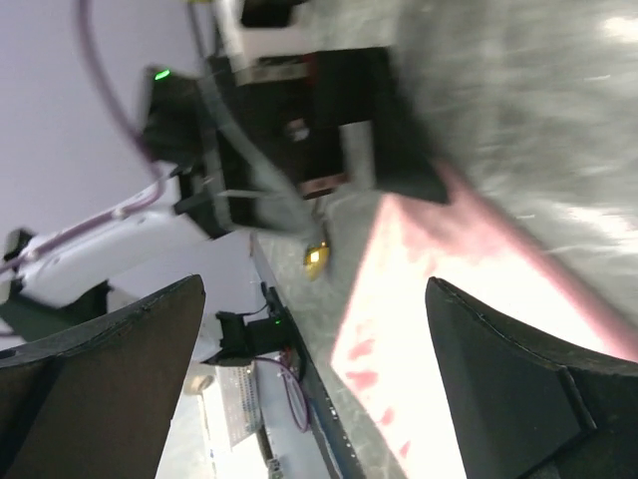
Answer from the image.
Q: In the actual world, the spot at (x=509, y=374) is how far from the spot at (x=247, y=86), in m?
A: 0.230 meters
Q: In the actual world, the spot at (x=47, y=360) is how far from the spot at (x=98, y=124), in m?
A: 0.752 meters
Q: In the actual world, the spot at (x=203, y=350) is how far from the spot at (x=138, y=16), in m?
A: 0.555 meters
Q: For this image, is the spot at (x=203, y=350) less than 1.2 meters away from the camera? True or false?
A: True
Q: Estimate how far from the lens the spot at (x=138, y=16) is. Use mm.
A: 640 millimeters
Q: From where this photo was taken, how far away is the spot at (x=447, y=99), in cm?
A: 24.6 centimeters
